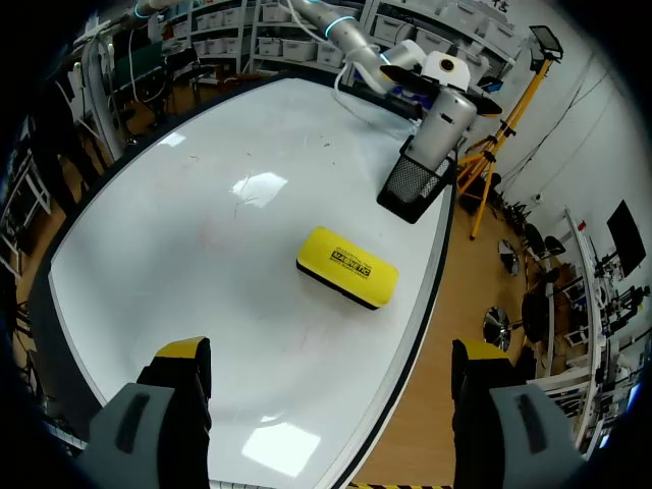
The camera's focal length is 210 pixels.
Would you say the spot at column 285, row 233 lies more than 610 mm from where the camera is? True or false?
False
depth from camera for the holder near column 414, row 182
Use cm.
26.2 cm
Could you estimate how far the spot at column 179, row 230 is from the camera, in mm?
232 mm
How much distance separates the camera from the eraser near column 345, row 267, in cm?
22.5 cm
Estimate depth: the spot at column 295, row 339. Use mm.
204 mm
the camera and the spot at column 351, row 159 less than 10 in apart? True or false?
False
